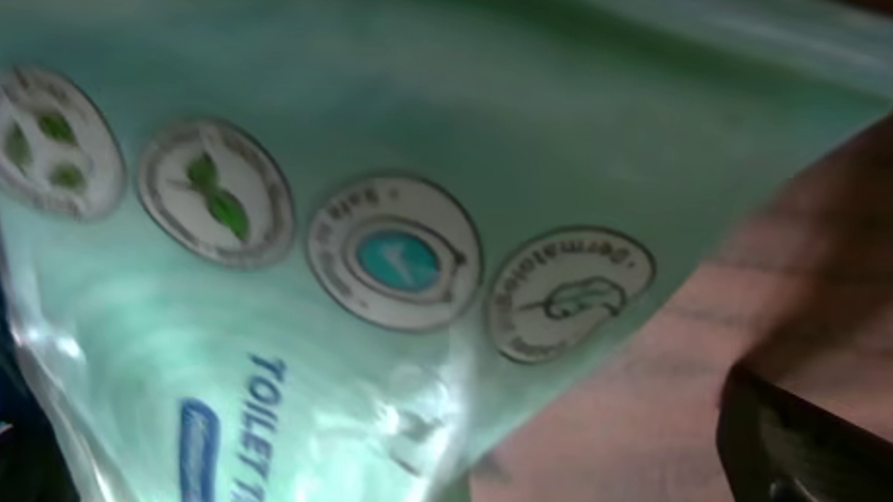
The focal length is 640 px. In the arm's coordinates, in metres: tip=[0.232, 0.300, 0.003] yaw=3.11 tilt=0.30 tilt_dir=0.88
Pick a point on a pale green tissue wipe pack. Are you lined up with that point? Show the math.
Pale green tissue wipe pack: pixel (383, 118)
Spot straight below the gripper: (397, 369)
Offset right in the image: about -0.001 m
Offset up in the image: about 0.053 m
Image right, in the arm's axes = (cos(yaw), sin(yaw)) = (cos(3.11), sin(3.11)) = (-1.000, 0.032)
Image up, in the arm's axes = (-sin(yaw), cos(yaw)) = (-0.032, -1.000)
Move = offset right * image right + offset up * image up = -0.001 * (-1.000, 0.032) + 0.053 * (-0.032, -1.000) = (-0.001, -0.053) m
Target = tip + move = (0.232, 0.300) + (-0.001, -0.053) = (0.231, 0.247) m
Length of the move = sqrt((-0.001)^2 + (-0.053)^2) = 0.053 m
Lined up (within 0.02 m)? 0.053 >= 0.02, so no
